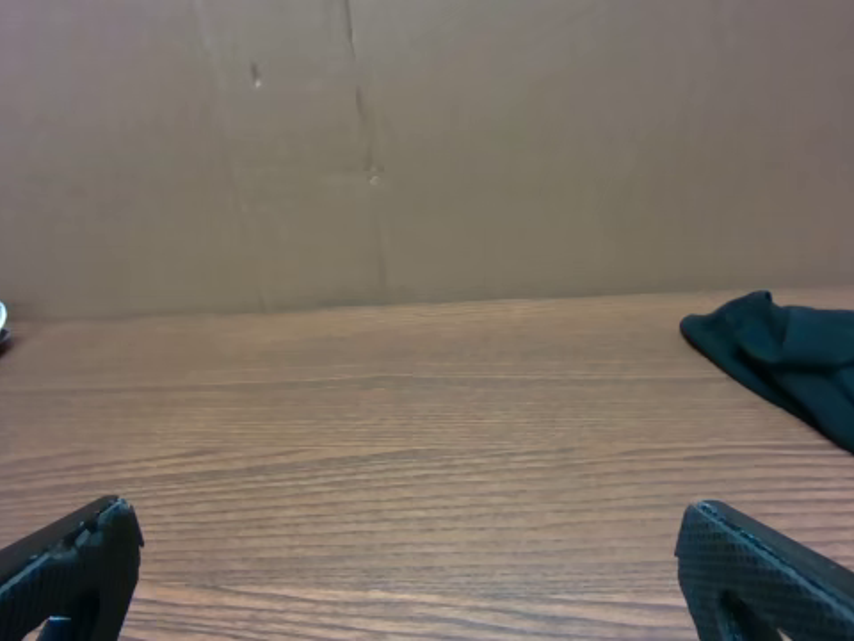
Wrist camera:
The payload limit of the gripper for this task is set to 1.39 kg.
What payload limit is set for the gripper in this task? 1.39 kg
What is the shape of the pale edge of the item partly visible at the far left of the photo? The pale edge is curved.
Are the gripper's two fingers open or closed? The gripper's two fingers are open, with a wide gap between them.
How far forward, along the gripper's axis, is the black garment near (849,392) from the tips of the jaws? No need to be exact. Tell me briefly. Still 0.25 m.
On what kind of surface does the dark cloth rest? It rests on a brown surface with a wood-grain pattern.
